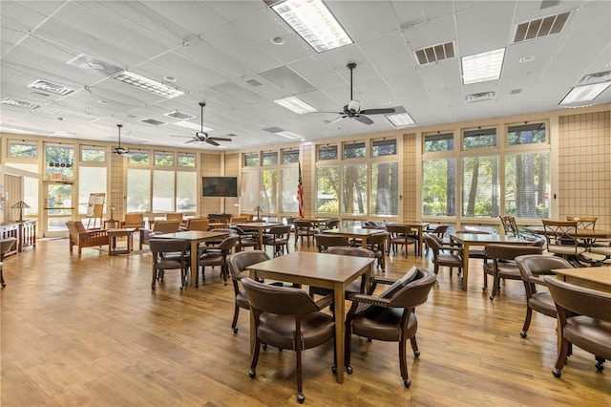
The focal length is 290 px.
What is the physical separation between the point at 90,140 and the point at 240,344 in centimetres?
1179

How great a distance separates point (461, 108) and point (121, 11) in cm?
724

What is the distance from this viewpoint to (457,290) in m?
4.52

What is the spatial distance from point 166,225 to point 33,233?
14.8ft

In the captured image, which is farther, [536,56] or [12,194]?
[12,194]

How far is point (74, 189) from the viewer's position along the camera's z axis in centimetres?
1083

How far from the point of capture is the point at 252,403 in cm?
201

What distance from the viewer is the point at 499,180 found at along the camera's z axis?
8.19 m

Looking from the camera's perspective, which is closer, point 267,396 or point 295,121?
point 267,396

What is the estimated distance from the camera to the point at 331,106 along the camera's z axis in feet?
23.3

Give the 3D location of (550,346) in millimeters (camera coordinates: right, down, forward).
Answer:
(2367, 1380, 2789)

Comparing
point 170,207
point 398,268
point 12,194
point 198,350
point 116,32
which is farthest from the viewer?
point 170,207

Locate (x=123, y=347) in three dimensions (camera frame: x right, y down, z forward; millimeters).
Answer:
(-1744, 1378, 2768)

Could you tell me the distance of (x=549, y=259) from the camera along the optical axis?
3.10m

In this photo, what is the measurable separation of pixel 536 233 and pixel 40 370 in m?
8.74

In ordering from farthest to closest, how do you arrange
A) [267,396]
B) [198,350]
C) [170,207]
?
[170,207], [198,350], [267,396]

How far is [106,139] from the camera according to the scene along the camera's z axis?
35.7ft

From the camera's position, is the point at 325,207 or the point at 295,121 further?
the point at 325,207

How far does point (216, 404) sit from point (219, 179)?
37.2 ft

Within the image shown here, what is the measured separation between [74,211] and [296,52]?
36.1ft

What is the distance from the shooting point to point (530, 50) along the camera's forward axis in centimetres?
444

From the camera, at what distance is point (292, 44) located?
427 centimetres

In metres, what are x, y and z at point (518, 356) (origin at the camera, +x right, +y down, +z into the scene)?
(1.93, 1.39, 2.61)
